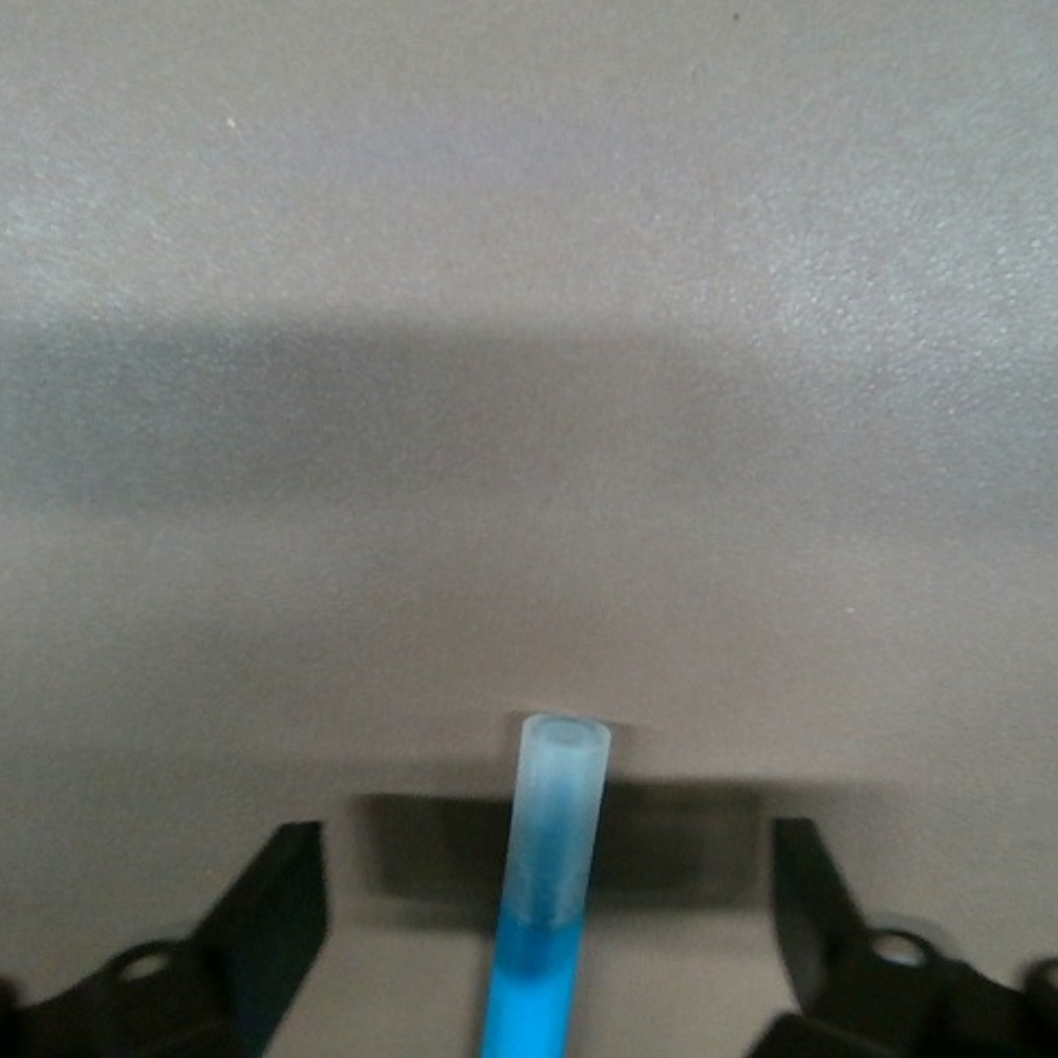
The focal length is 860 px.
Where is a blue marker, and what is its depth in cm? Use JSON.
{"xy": [563, 748], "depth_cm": 15.0}
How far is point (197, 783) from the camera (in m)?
0.157
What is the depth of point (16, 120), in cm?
13.4
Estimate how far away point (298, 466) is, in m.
0.144
